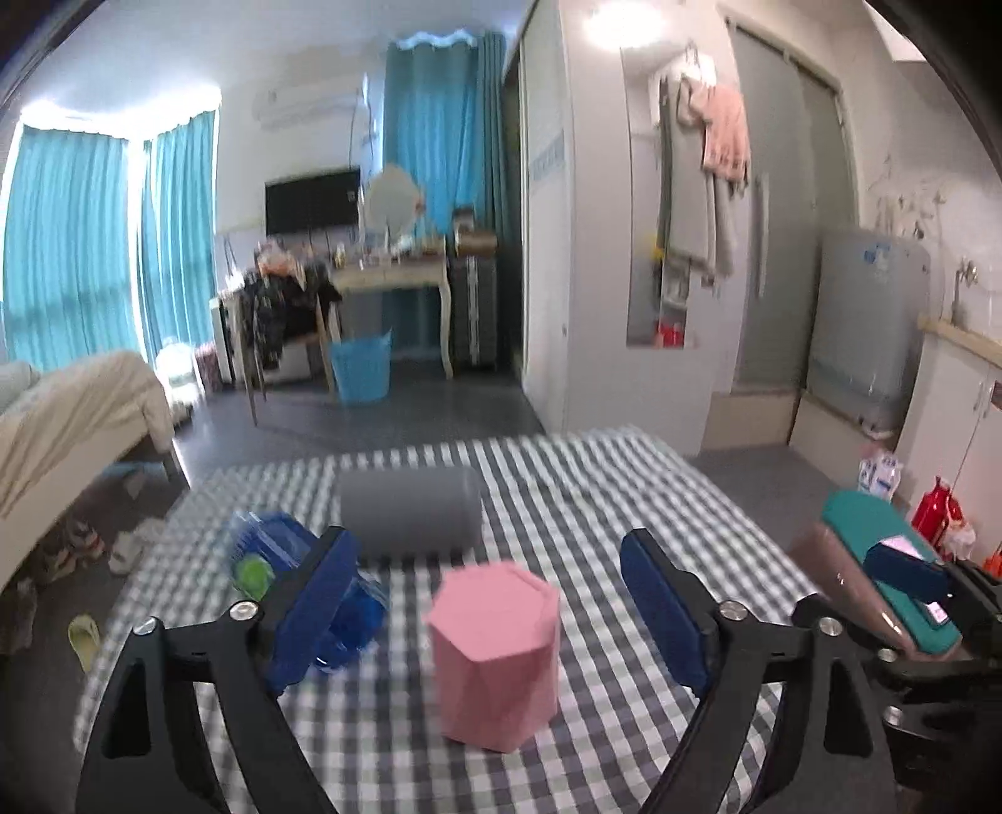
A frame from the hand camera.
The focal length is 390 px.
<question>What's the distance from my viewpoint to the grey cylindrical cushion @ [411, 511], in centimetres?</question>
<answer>Seen from the camera, the grey cylindrical cushion @ [411, 511] lies at a depth of 26.1 centimetres.</answer>
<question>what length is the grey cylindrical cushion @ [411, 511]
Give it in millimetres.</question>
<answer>Measured along its longest side, the grey cylindrical cushion @ [411, 511] is about 101 millimetres.</answer>
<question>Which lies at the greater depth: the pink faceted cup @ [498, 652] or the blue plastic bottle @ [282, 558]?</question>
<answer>Between the blue plastic bottle @ [282, 558] and the pink faceted cup @ [498, 652], the one that lies farther from the camera is the blue plastic bottle.</answer>
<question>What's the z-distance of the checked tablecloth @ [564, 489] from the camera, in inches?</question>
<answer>In camera coordinates, the checked tablecloth @ [564, 489] has a depth of 14.5 inches.</answer>
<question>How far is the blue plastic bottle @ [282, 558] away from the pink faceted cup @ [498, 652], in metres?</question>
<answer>From the blue plastic bottle @ [282, 558] to the pink faceted cup @ [498, 652] it is 0.144 metres.</answer>
